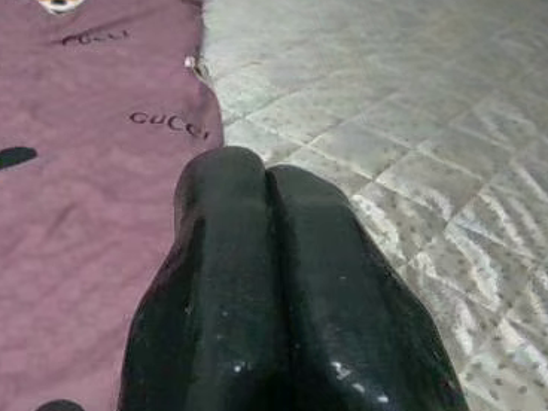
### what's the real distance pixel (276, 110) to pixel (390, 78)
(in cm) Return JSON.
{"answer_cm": 22.5}

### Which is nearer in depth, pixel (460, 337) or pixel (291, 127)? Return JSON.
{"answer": "pixel (460, 337)"}

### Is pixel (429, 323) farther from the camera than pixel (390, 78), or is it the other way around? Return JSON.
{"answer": "pixel (390, 78)"}

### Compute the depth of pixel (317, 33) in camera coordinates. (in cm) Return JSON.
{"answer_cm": 103.6}

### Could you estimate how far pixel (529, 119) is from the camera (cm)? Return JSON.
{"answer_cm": 87.9}

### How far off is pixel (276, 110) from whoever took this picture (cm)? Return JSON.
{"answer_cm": 81.3}

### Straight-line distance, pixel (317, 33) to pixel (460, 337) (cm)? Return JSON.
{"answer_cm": 64.1}

